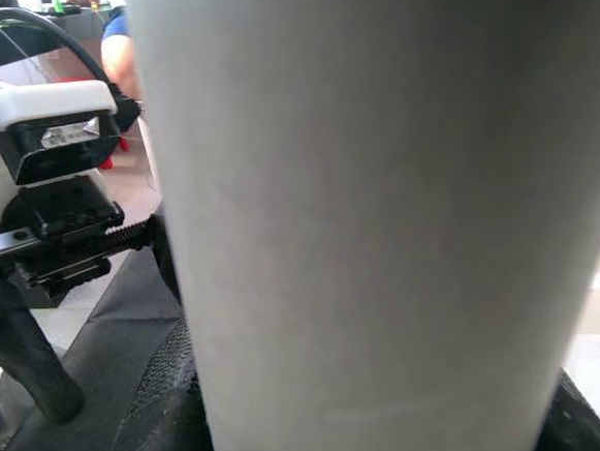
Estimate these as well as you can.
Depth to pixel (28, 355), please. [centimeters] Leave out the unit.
20.4
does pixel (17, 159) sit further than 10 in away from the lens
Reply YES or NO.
NO
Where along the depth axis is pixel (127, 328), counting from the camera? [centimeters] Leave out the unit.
26.1
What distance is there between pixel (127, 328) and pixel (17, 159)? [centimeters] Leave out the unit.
14.0
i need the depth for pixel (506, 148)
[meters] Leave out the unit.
0.042
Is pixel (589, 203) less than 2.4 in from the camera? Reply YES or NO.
YES
